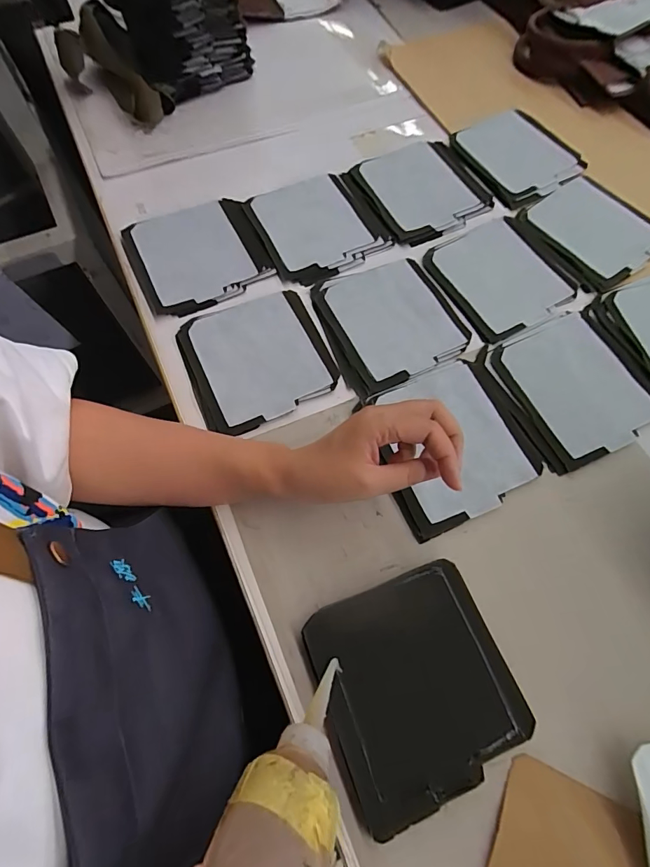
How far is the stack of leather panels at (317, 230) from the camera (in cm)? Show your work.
Edge pixels: (273, 263), (371, 210)
Physical size ≈ 13.0 cm
Apparent size = √((371 - 273)² + (263 - 210)²) = 111 px
Focal length ≈ 420 px
Distance from the camera = focal length × physical size / apparent size = 420 × 13.0 / 111 = 49.2 cm
